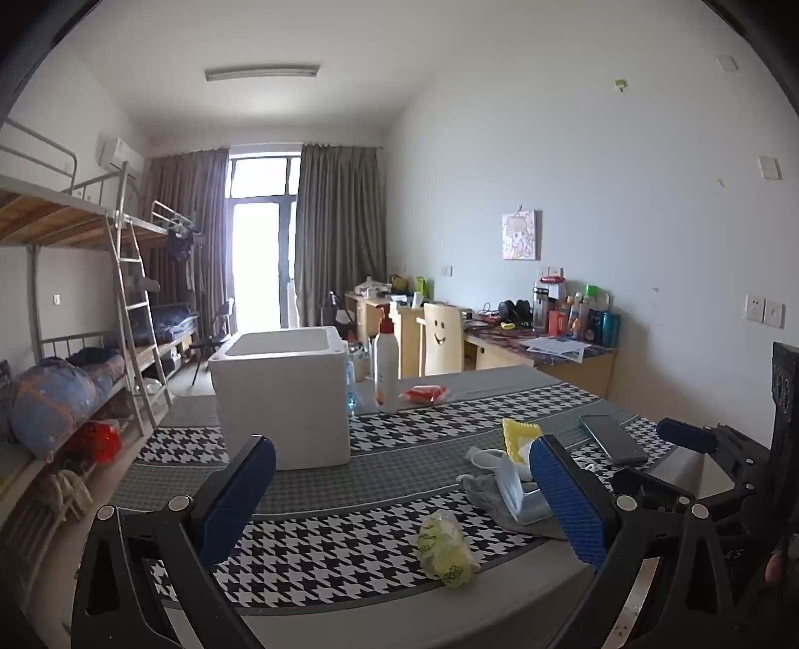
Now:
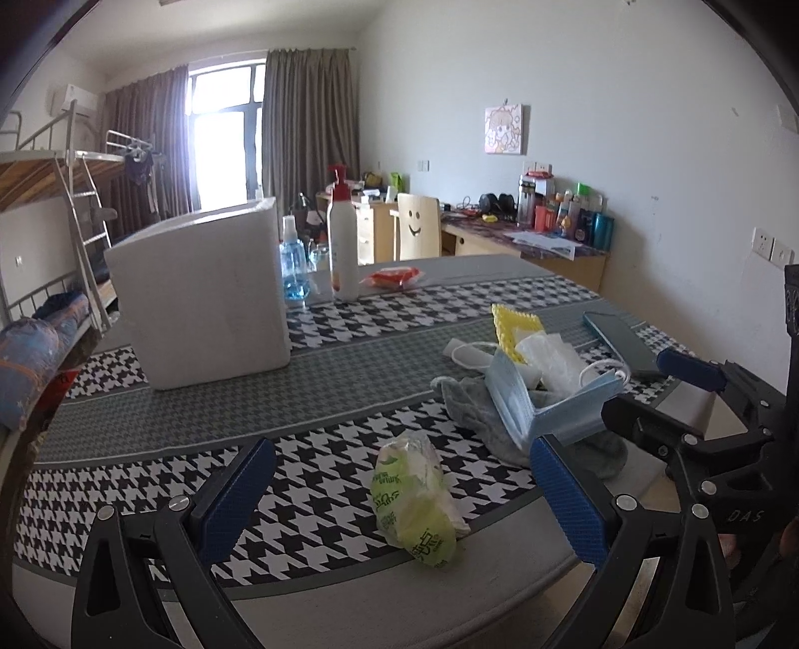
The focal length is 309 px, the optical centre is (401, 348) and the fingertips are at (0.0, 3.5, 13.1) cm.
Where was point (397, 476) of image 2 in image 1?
[434, 535]
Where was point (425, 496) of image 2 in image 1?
[453, 544]
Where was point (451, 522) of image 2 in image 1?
[469, 560]
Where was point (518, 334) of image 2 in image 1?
[521, 442]
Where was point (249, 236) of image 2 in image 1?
[327, 371]
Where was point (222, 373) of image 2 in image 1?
[297, 465]
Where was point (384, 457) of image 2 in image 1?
[425, 524]
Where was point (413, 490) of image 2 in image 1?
[445, 541]
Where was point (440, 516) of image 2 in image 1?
[462, 556]
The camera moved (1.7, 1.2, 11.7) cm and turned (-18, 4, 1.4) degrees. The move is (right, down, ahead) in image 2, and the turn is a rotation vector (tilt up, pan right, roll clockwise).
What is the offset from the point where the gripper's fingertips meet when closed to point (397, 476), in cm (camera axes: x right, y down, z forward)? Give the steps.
Match in image 1: (434, 535)
Lens distortion: too large to triangulate
Depth by eye ≈ 16.2 cm
Right of the camera ≈ -0.2 cm
Down from the camera ≈ 7.1 cm
From the fingertips = (right, down, depth) - fingertips = (-0.2, 7.1, 16.2) - (0.0, 3.5, 13.1) = (-0.2, 3.6, 3.1) cm
Would the fingertips close on that exact spot? no
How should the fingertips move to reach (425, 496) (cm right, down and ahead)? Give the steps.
Match in image 1: (453, 544)
Lens distortion: too large to triangulate
Depth by eye ≈ 14.6 cm
Right of the camera ≈ 1.2 cm
Down from the camera ≈ 7.7 cm
From the fingertips = (right, down, depth) - fingertips = (1.2, 7.7, 14.6) - (0.0, 3.5, 13.1) = (1.2, 4.2, 1.5) cm
Would the fingertips close on that exact spot? no
